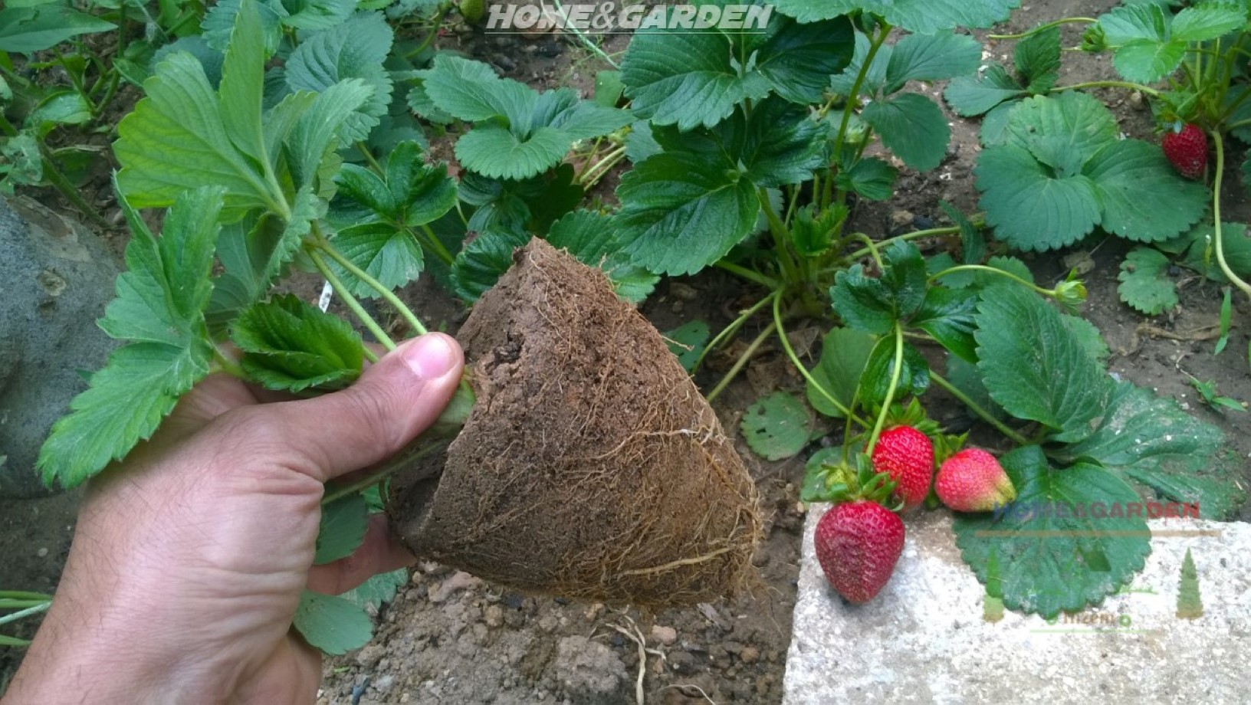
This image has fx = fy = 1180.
| sensor-to-soil clod distance (inches) | 12.6 |
| farther item, the green stem at (858, 85) vs the green strawberry leaf at (152, 345) | green stem |
| distance from camera to the red strawberry at (858, 548) (inches) | 15.5 |
| farther one between pixel (651, 79) and pixel (527, 469) | pixel (651, 79) |
| distance from camera to the plant stalk at (888, 390) (inches) | 16.8 |
| pixel (1242, 117) depth (from camera) (inches) | 20.6 |
| camera range to pixel (1170, 363) (inches) | 18.9 |
